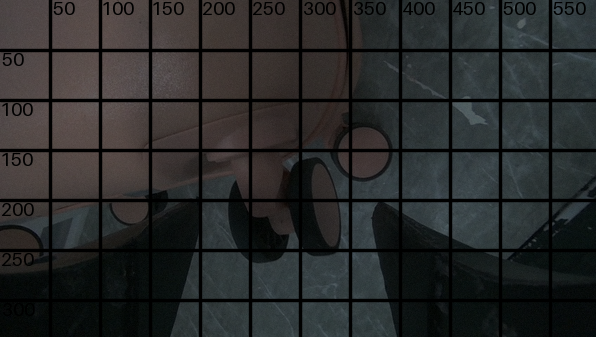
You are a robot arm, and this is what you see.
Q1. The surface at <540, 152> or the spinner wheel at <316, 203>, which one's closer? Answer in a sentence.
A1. Out of the spinner wheel at <316, 203> and the surface at <540, 152>, closest to the camera is the spinner wheel at <316, 203>.

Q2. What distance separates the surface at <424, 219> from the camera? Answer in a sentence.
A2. The surface at <424, 219> appears at a camera distance of 32.5 cm.

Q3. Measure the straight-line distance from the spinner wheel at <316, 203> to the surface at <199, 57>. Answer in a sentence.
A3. distance from the spinner wheel at <316, 203> to the surface at <199, 57> is roughly 8.7 cm

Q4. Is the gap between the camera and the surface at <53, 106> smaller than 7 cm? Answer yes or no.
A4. no

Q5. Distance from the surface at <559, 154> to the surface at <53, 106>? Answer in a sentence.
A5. In the real scene, the surface at <53, 106> and the surface at <559, 154> are separated by 37.8 cm, point to point.

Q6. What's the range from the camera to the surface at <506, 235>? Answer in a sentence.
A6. The distance from the camera to the surface at <506, 235> is 30.4 cm.

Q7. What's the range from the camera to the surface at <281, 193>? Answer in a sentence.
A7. Seen from the camera, the surface at <281, 193> lies at a depth of 15.3 cm.

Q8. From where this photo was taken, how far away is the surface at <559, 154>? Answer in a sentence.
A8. The distance from the camera to the surface at <559, 154> is 27.6 cm.

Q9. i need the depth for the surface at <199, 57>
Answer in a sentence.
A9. The camera is separated from the surface at <199, 57> by 11.9 cm.

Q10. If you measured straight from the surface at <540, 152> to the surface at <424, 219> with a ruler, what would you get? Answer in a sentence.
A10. The surface at <540, 152> and the surface at <424, 219> sit about 12.3 cm from each other.

